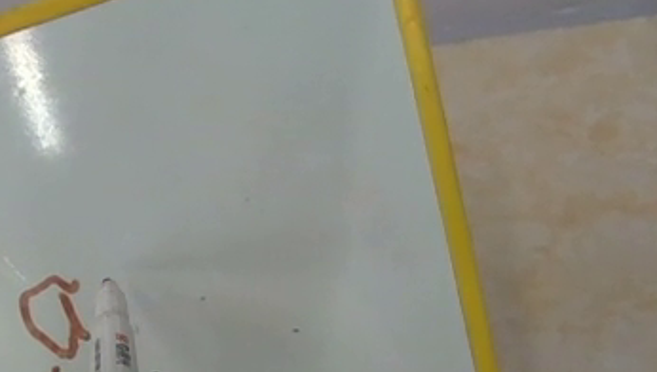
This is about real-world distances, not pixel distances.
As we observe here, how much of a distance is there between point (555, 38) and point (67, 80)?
0.370 m

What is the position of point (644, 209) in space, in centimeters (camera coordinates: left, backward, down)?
(-14.9, -44.2, 1.4)

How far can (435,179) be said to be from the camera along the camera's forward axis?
0.224 metres

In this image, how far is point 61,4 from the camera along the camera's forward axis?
0.678 ft

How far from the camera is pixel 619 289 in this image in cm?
41.6

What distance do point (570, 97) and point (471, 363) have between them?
0.941 feet

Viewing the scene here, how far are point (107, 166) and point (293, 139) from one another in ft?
0.163

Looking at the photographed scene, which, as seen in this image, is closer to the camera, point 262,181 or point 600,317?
point 262,181

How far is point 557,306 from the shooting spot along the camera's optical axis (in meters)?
0.414

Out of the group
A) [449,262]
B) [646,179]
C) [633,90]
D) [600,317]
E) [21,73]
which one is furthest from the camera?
[633,90]

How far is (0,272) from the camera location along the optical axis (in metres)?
0.219

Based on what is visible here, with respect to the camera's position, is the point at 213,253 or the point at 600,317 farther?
the point at 600,317

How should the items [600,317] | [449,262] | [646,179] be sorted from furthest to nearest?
[646,179] > [600,317] > [449,262]

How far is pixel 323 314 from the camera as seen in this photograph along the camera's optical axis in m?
0.229

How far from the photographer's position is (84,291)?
222 mm

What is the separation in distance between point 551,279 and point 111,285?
0.263 metres

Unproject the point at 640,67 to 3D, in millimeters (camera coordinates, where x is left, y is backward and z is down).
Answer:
(-163, -498, -61)

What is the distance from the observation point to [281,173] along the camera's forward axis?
22.1 cm

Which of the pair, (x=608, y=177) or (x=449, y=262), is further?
(x=608, y=177)

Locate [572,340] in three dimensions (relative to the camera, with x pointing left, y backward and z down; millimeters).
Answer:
(-109, -402, 72)

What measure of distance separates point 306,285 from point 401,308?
26 millimetres

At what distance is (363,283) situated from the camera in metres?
0.229
